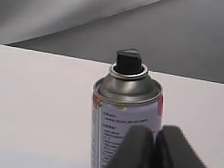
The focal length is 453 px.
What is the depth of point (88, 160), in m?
0.507
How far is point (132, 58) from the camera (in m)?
0.362
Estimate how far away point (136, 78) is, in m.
0.356
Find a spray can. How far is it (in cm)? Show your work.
Position in the image: (122, 120)
Edge pixels: (91, 114), (161, 115)
Apparent span = sqrt((161 - 91)^2 + (115 - 114)^2) = 70 px
Real span: about 5.6 cm
Distance = focal length * real span / apparent span = 453 * 5.6 / 70 = 36.2 cm
